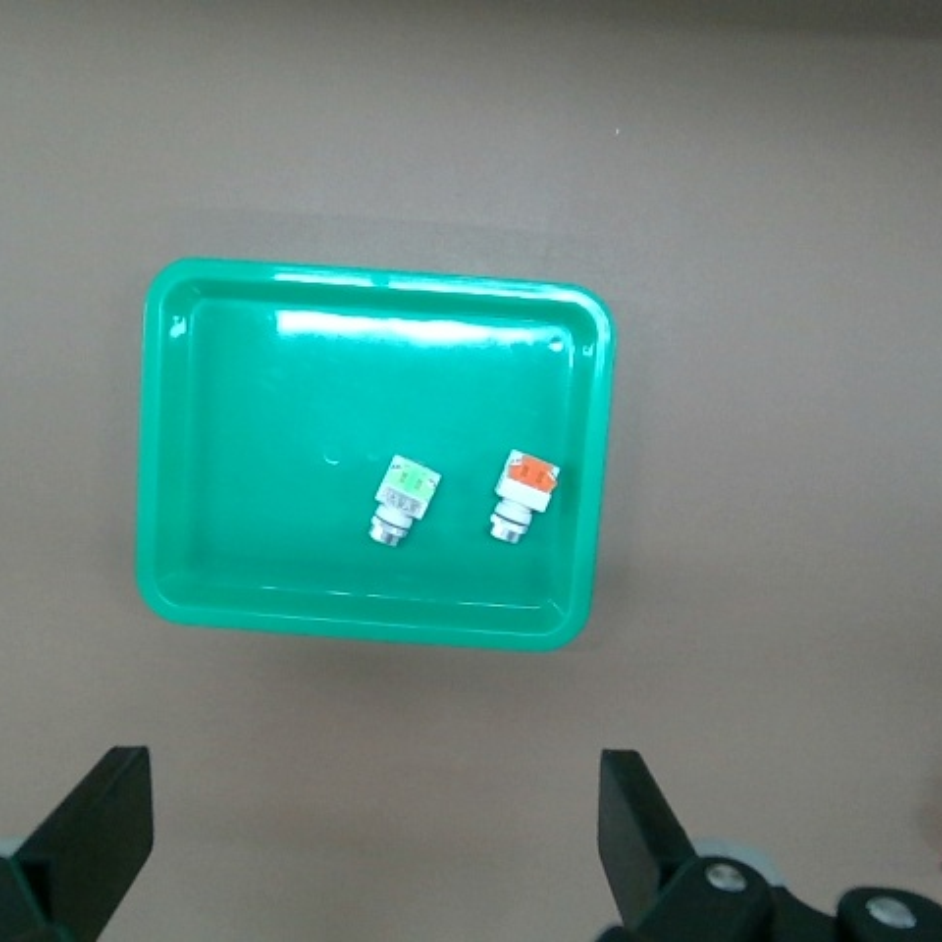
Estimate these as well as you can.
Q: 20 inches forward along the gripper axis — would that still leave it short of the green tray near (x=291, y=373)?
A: nope
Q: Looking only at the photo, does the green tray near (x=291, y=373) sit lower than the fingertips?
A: nope
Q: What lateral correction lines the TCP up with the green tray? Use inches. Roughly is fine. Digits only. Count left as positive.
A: 4
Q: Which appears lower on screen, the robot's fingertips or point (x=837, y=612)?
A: the robot's fingertips
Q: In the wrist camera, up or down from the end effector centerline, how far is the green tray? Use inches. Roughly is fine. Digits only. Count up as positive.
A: 4
